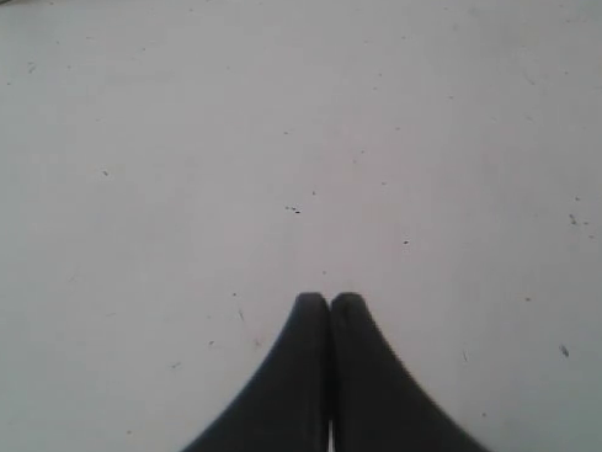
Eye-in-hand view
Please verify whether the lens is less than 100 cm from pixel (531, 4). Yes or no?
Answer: Yes
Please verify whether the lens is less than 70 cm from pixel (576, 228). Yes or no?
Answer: Yes
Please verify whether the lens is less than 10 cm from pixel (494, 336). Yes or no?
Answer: No
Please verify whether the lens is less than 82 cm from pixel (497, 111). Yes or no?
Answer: Yes
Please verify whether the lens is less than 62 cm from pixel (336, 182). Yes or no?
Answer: Yes
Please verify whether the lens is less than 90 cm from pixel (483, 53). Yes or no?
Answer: Yes
